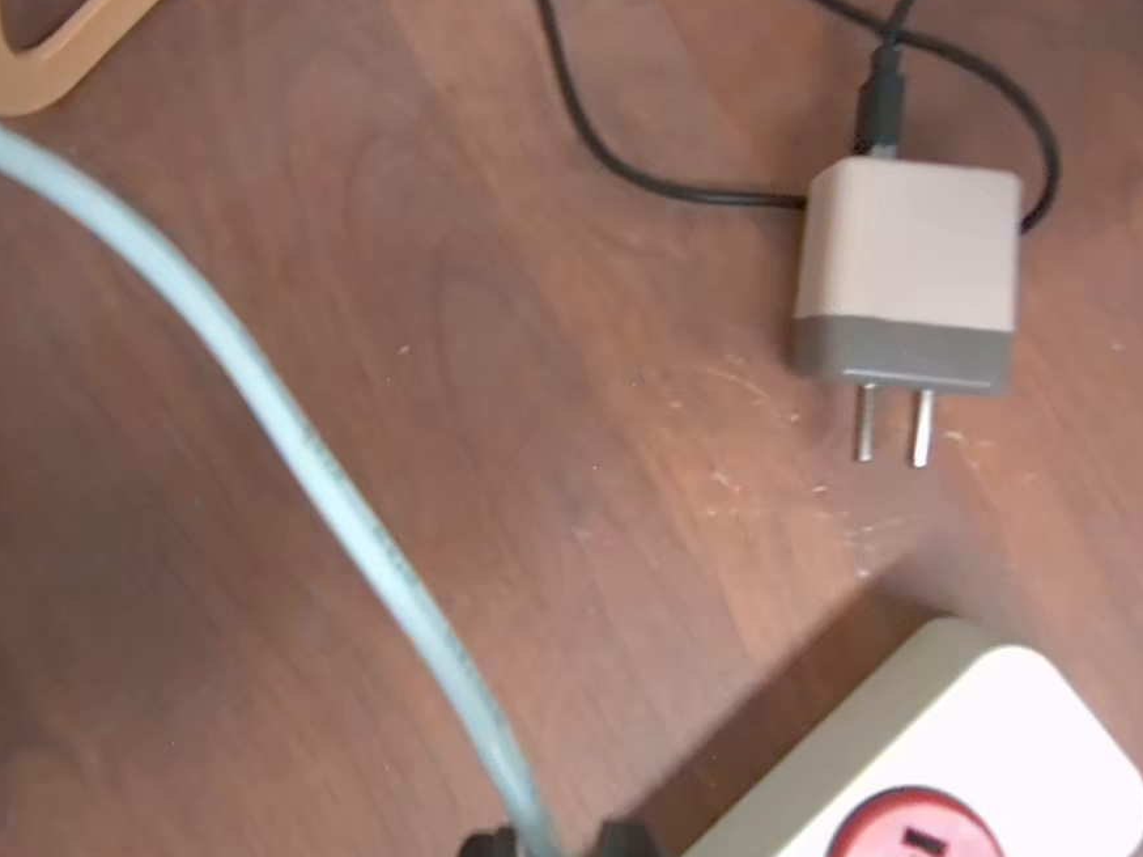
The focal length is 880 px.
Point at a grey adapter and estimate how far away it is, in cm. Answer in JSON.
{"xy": [909, 238], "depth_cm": 18.4}
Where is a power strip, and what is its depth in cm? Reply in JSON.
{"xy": [943, 821], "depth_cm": 17.2}
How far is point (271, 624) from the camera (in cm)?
20.2
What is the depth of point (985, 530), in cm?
20.6
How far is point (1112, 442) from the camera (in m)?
0.21
